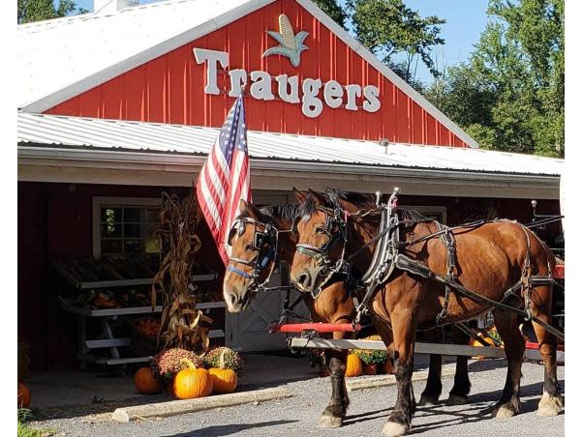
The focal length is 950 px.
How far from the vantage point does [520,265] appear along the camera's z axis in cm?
914

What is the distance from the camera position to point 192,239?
1097 cm

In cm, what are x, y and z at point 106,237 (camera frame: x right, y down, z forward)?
(-259, 26, 1334)

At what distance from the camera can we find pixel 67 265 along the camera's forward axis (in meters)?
12.5

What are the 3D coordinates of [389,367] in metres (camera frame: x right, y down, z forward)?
(1.23, 1.88, 11.95)

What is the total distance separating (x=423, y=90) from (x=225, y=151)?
1661 inches

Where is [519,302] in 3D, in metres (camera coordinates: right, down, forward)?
(2.21, 0.81, 9.24)

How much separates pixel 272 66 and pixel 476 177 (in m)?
4.61

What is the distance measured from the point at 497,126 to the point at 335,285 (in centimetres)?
3545

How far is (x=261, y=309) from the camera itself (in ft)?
47.9

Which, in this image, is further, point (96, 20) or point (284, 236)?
point (96, 20)

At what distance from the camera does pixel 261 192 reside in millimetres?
14211

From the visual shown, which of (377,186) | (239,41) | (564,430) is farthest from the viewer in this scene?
(239,41)

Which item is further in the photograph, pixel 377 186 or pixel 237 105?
pixel 377 186

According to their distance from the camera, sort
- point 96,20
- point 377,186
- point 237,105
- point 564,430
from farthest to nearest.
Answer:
point 96,20
point 377,186
point 237,105
point 564,430

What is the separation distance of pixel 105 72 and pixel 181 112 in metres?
1.38

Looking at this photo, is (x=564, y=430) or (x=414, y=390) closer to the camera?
(x=564, y=430)

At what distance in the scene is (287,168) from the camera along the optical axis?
11.1m

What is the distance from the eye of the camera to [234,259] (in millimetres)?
8562

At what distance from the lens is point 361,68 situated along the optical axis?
1767 centimetres

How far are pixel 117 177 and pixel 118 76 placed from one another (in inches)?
184

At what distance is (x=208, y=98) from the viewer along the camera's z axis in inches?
601

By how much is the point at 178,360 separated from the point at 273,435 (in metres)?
2.29
